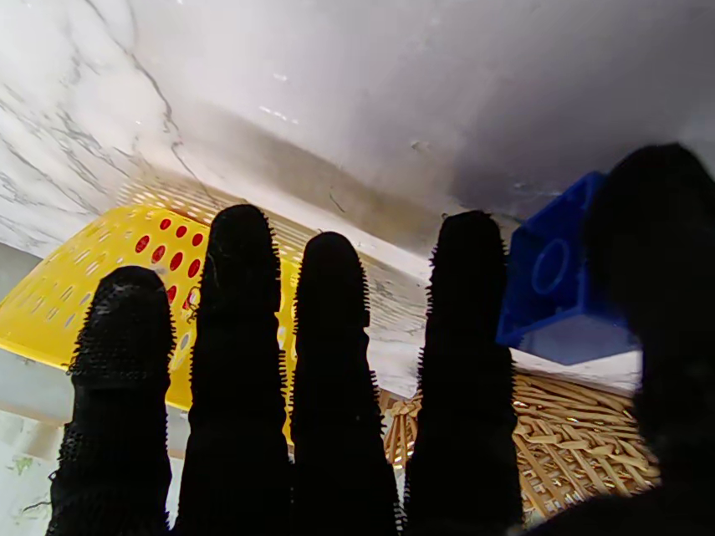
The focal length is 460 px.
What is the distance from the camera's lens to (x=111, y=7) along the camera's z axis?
0.09m

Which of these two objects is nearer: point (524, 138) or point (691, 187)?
point (691, 187)

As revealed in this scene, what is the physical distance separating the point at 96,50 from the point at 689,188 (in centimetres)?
12.2

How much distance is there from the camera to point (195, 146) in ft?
0.44

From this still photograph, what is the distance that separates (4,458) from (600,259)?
0.67 meters

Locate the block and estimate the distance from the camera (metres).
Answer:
(555, 277), 0.082 metres

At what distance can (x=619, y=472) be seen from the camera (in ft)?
0.74

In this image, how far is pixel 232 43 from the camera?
0.09 meters

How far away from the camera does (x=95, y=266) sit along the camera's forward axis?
0.15 m

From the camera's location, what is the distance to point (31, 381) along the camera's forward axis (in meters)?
0.55

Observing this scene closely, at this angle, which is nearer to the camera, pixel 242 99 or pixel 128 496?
pixel 128 496

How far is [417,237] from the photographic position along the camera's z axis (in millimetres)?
149

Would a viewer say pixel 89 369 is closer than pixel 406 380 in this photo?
Yes

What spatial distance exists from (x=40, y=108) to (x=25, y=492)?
572 millimetres

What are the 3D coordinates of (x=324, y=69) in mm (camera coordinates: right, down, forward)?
(-7, -40, 91)

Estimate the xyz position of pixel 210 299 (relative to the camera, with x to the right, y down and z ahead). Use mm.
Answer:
(-33, 7, 100)

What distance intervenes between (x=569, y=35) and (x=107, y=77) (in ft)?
0.35

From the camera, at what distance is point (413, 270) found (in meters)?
0.18
